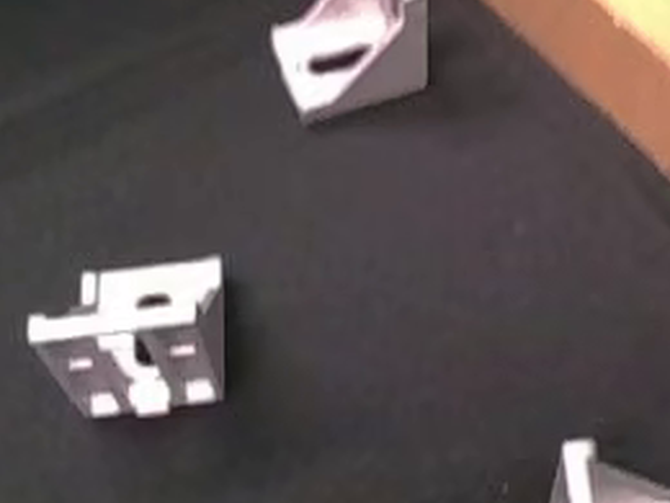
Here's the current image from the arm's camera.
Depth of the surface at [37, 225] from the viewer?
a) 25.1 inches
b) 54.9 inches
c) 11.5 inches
c) 11.5 inches
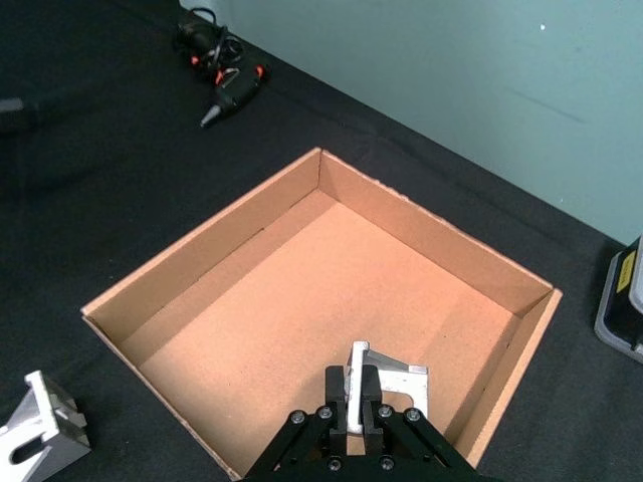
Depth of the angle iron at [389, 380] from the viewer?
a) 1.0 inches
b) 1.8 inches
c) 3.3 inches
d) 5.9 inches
d) 5.9 inches
